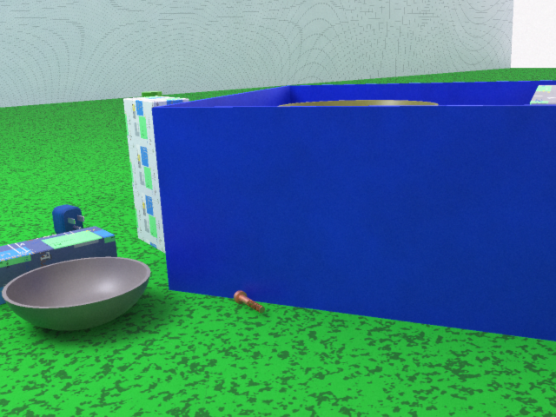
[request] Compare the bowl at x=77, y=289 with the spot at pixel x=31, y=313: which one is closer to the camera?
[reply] the spot at pixel x=31, y=313
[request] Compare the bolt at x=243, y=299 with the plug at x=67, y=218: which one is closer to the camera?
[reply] the bolt
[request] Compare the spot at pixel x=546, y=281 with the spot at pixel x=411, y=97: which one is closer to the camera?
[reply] the spot at pixel x=546, y=281
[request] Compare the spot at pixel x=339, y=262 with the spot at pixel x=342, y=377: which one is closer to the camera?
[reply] the spot at pixel x=342, y=377
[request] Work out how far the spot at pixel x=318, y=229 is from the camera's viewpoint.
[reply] approx. 497 mm
